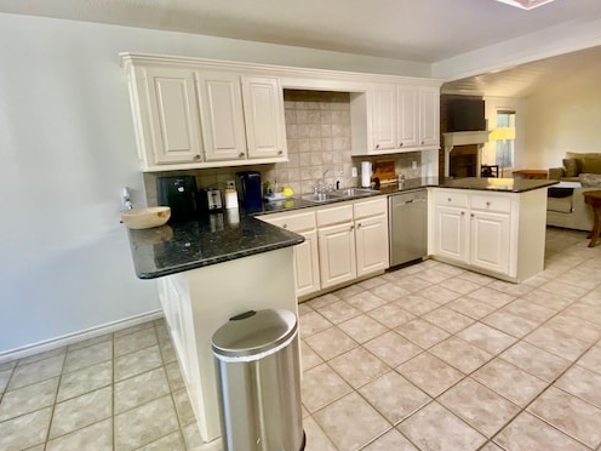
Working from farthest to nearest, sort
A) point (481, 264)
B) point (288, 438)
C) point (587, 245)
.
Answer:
point (587, 245) → point (481, 264) → point (288, 438)

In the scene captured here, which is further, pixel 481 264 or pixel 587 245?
pixel 587 245

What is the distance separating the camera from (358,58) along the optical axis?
3.56 m

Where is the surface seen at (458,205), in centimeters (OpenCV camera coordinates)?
(172, -23, 349)

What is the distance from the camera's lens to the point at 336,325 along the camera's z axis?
2.69 meters

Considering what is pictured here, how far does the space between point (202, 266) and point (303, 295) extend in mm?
1728

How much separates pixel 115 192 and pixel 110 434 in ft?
5.50

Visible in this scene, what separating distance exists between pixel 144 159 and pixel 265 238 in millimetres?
1301

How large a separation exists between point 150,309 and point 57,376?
79 centimetres

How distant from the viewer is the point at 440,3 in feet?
7.66

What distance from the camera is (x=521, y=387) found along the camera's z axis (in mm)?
1911

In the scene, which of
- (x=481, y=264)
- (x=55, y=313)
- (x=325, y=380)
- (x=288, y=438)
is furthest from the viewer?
(x=481, y=264)

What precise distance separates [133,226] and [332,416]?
1.66m

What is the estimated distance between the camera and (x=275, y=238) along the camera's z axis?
1.80 metres

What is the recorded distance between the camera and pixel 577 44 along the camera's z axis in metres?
2.84

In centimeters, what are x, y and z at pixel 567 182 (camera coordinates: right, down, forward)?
(439, -72, 523)

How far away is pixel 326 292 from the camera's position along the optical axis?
330 centimetres

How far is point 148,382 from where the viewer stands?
2.19 metres

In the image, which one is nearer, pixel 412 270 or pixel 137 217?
pixel 137 217

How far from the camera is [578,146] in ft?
22.4

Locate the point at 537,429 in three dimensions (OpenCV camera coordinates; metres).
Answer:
(1.16, 0.99, 1.65)

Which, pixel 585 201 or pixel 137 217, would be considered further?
pixel 585 201

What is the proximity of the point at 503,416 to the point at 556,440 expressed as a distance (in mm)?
218
